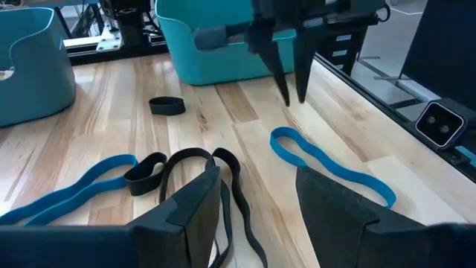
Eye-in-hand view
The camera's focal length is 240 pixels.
- After a horizontal flip (left swapped with right), which half of the image would the blue strip @ (355,177) be in, left or right?
[A] right
[B] left
- B
- Once the photo is flipped left to right, which side of the frame holds the blue strip @ (355,177), left or right?
[A] right
[B] left
- B
- A card covers exactly one half of the image, right or left. Which half must it be if the part of the light blue basket @ (37,91) is showing?
[A] left
[B] right
- B
